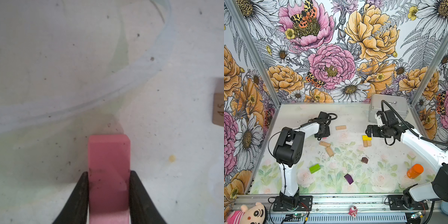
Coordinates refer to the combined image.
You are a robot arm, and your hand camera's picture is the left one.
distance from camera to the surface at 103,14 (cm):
9
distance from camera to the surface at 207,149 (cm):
11
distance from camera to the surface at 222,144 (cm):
11
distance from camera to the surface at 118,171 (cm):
8
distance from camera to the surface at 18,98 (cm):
9
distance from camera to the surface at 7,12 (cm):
8
